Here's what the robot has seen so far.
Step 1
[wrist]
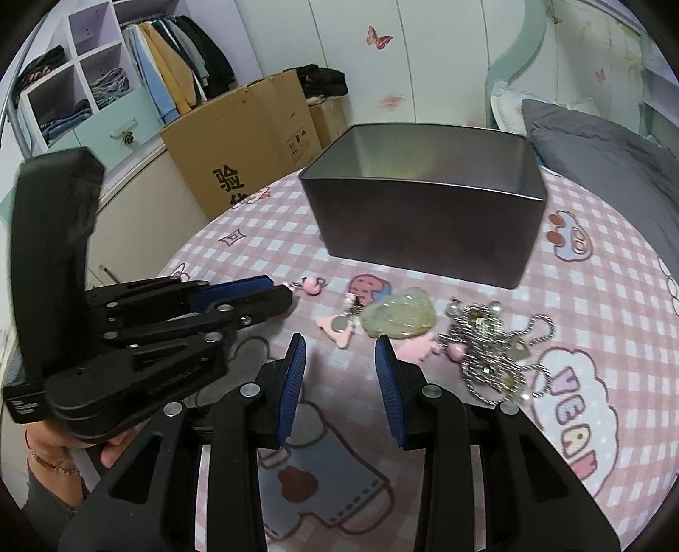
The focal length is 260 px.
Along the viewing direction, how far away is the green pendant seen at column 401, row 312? roughly 146 mm
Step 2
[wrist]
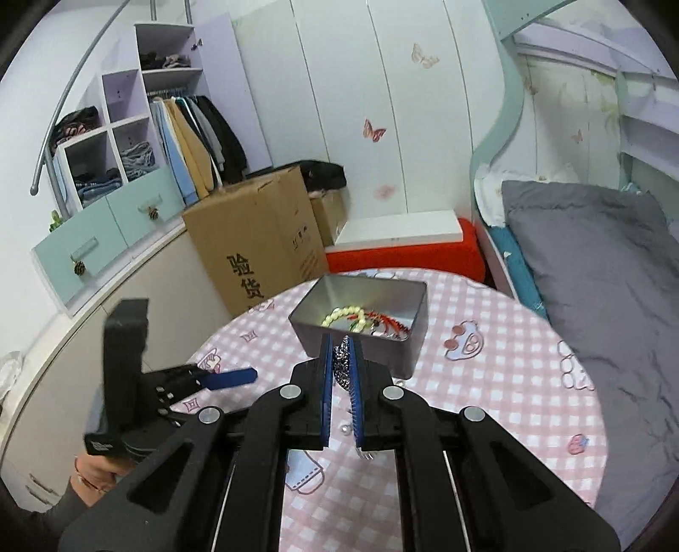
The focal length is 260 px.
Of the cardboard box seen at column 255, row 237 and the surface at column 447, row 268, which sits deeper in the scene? the surface at column 447, row 268
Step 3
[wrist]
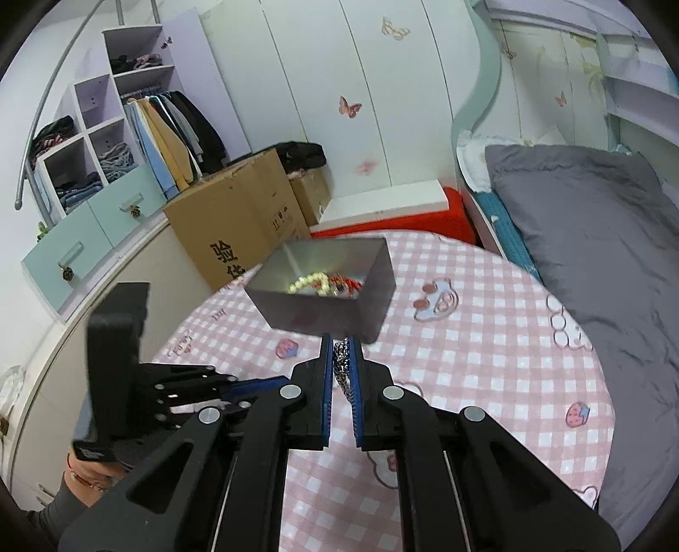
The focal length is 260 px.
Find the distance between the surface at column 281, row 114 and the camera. roughly 1212 mm
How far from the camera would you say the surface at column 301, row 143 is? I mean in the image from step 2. roughly 1335 mm
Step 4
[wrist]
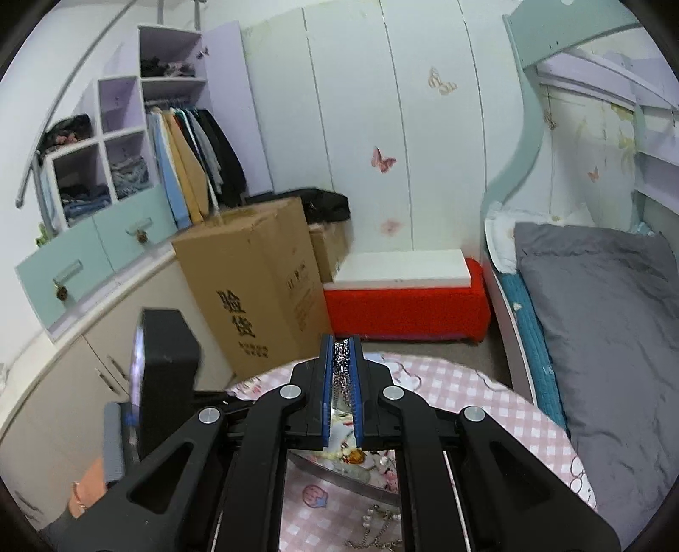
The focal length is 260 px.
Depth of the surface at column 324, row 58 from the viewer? roughly 961 mm
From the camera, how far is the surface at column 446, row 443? roughly 60 mm
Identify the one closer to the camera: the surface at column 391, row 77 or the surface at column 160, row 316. the surface at column 160, row 316
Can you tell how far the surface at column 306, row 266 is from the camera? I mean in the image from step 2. roughly 1054 mm
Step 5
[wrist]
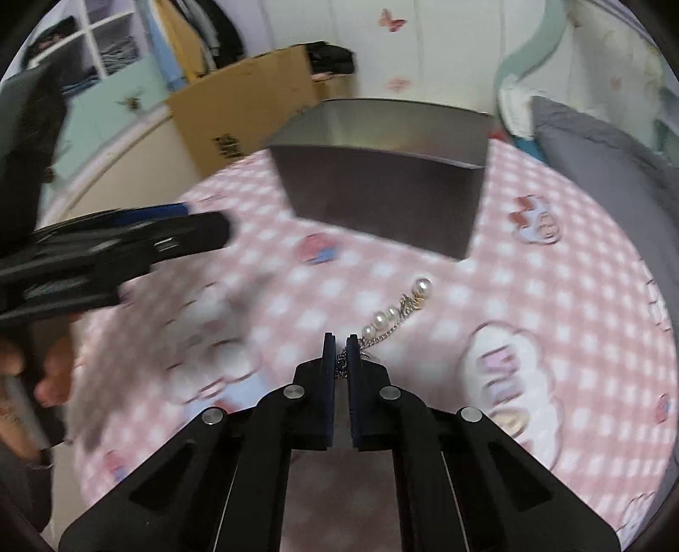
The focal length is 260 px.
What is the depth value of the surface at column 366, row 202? roughly 154 mm
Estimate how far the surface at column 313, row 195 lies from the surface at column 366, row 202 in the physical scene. roughly 38 mm
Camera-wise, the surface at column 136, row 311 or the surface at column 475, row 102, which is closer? the surface at column 136, row 311
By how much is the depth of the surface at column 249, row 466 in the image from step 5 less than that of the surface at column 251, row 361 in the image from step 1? 103 mm
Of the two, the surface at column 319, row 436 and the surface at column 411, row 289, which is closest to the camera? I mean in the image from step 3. the surface at column 319, row 436
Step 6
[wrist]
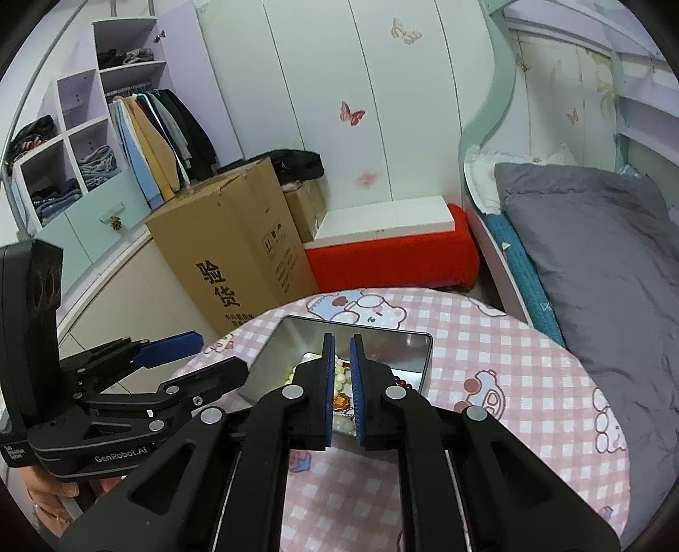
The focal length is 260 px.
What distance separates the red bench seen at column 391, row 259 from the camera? roughly 1124 mm
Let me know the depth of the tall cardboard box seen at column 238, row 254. roughly 789 mm
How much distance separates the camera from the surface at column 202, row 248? roughly 795 mm
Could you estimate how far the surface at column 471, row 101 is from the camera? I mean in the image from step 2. roughly 976 mm
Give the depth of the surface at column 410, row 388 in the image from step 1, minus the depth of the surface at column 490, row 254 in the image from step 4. -957 mm
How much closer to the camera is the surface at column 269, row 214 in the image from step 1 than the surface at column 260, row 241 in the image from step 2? 643 mm
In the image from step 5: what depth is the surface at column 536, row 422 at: roughly 84 mm
